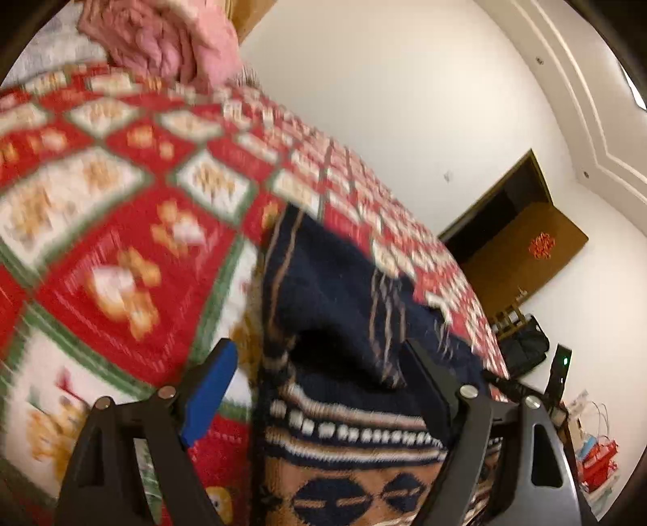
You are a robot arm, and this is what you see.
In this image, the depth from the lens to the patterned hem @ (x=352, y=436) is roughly 14.0 cm.
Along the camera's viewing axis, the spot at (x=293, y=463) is 10.3 cm out.
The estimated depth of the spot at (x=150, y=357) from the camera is 10.0 cm.
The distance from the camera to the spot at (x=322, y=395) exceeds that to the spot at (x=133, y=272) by 2.8 cm.
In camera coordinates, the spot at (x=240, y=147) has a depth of 32.7 cm.
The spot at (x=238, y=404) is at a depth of 11.8 cm.
